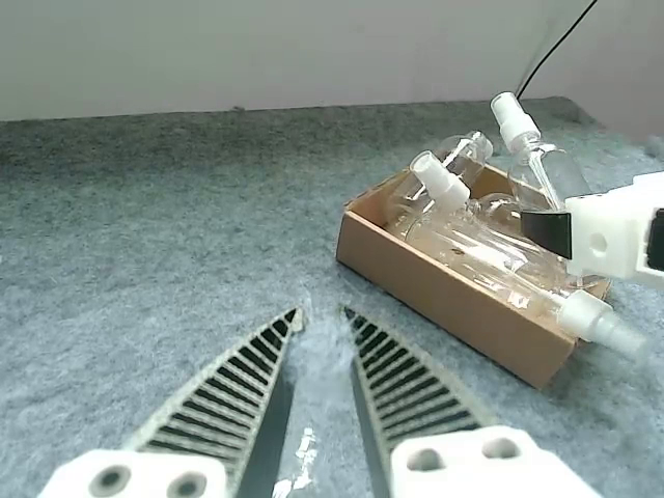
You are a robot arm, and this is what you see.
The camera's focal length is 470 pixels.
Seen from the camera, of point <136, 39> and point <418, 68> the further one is point <418, 68>.
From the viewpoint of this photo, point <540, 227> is twenty-two centimetres away.
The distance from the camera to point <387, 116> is fifty-three centimetres.
